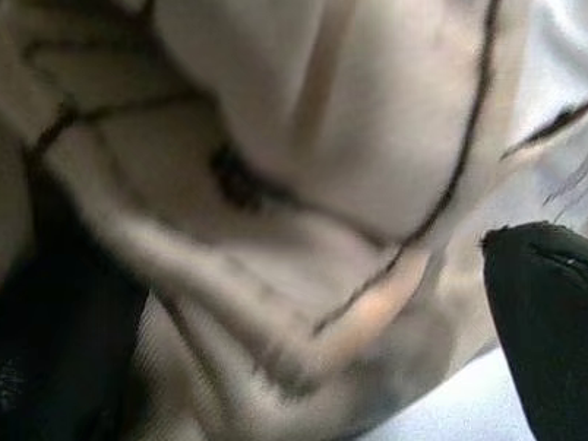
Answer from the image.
The picture puts the point at (179, 284) at a depth of 0.069 m.
The picture puts the point at (272, 428) at a depth of 0.088 m.
The picture puts the point at (442, 86) at a depth of 0.066 m.
